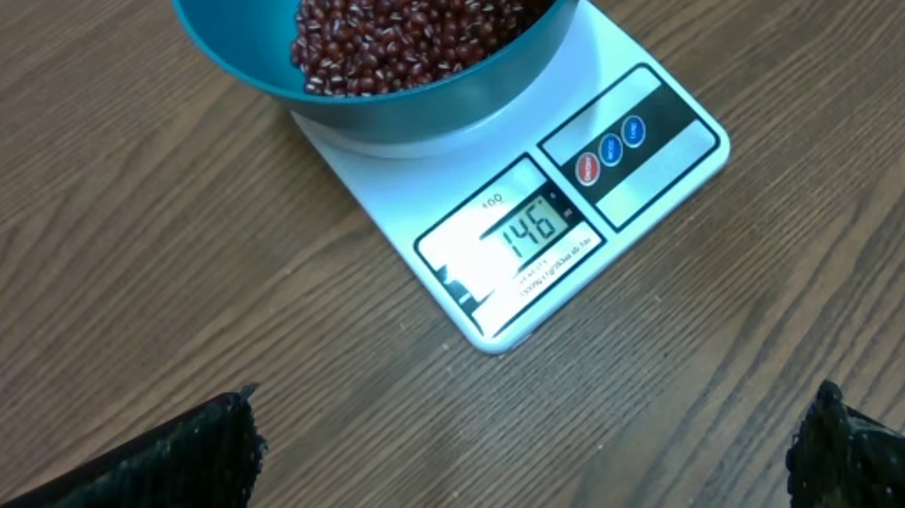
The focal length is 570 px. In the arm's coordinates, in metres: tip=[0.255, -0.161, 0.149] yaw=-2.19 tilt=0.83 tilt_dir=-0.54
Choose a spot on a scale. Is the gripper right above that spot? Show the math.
Scale: pixel (509, 204)
Spot straight below the gripper: (565, 438)
Error right in the picture ≈ -0.024 m
Error up in the picture ≈ 0.099 m
Picture right, in the arm's axes = (cos(yaw), sin(yaw)) = (cos(-2.19), sin(-2.19)) = (-0.580, -0.814)
Picture up, in the arm's axes = (-sin(yaw), cos(yaw)) = (0.814, -0.580)
Move = error right · picture right + error up · picture up = -0.024 · (-0.580, -0.814) + 0.099 · (0.814, -0.580) = (0.095, -0.038) m
Target = tip + move = (0.255, -0.161) + (0.095, -0.038) = (0.350, -0.199) m
Length of the move = √(0.095² + (-0.038)²) = 0.102 m
Lined up (within 0.02 m)? 0.102 ≥ 0.02, so no
